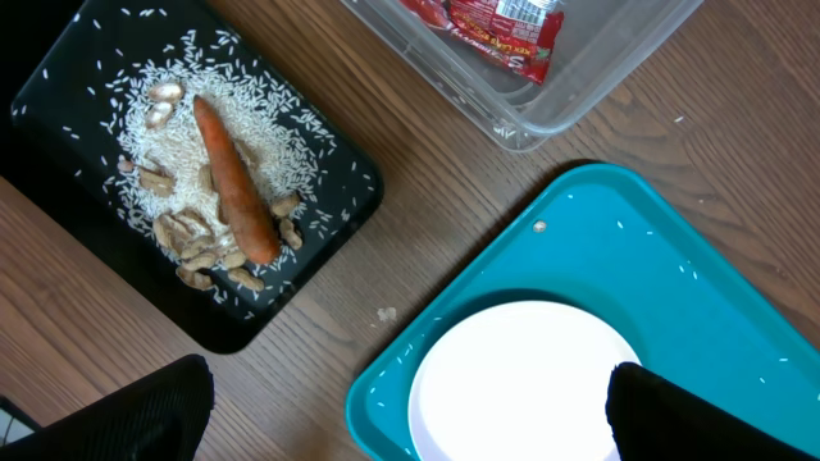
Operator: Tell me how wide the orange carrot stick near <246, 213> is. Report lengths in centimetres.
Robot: 2.4 centimetres
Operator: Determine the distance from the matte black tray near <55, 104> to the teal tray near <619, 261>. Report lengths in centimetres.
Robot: 44.9 centimetres
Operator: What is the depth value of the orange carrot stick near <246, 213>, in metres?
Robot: 0.299 metres
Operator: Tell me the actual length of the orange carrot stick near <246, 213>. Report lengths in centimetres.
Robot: 13.3 centimetres
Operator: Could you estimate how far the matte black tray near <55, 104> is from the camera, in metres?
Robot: 0.316 metres
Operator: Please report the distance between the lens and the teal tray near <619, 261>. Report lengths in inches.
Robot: 12.5 inches
